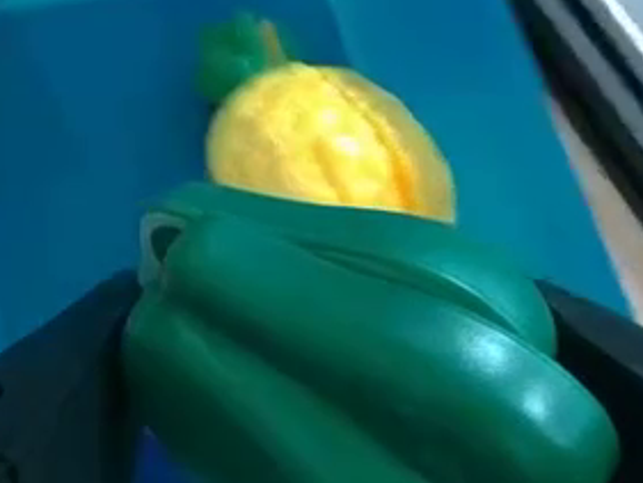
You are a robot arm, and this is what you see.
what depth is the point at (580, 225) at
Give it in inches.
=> 5.6 inches.
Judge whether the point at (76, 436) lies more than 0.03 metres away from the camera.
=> Yes.
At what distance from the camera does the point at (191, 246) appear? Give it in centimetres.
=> 8.2 centimetres.
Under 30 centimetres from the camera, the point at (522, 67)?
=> Yes.
